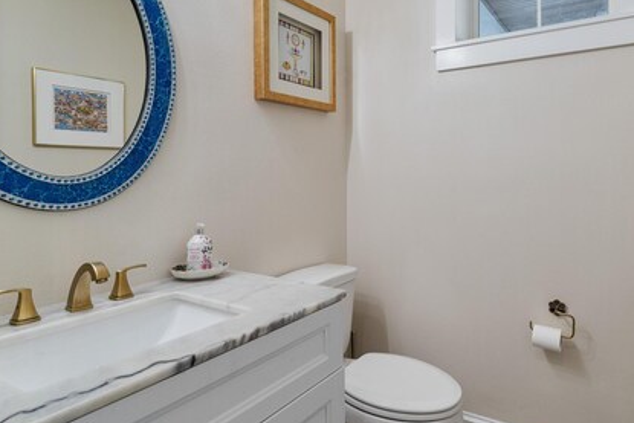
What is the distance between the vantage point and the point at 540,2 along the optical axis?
5.15 feet

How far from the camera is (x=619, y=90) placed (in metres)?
1.30

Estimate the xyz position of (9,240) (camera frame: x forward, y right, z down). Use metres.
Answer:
(1.08, -0.70, 0.06)

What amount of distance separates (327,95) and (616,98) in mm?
1190

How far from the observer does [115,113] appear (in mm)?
1222

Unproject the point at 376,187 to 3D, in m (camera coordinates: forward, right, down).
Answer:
(1.99, 0.31, -0.13)

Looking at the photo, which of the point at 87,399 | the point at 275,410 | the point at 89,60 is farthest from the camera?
the point at 89,60

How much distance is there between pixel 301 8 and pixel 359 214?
997 millimetres

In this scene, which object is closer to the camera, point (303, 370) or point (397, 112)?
point (303, 370)

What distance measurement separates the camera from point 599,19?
1.29m

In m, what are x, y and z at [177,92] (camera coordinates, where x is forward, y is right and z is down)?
(1.37, -0.43, -0.39)

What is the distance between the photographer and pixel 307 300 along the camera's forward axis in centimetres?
110

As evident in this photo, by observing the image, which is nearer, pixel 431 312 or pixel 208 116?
pixel 208 116

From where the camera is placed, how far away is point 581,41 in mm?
1347

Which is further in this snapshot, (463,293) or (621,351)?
(463,293)

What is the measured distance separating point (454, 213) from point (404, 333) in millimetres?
645

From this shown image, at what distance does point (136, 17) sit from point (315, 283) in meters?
1.08

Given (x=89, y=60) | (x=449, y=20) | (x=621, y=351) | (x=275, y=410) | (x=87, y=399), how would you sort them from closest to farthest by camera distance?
(x=87, y=399) < (x=275, y=410) < (x=89, y=60) < (x=621, y=351) < (x=449, y=20)

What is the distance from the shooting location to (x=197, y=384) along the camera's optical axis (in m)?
0.82

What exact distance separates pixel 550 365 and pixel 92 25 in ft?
6.35

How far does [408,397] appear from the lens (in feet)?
4.56

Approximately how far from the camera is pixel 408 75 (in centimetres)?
182

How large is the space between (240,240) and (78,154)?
605 mm
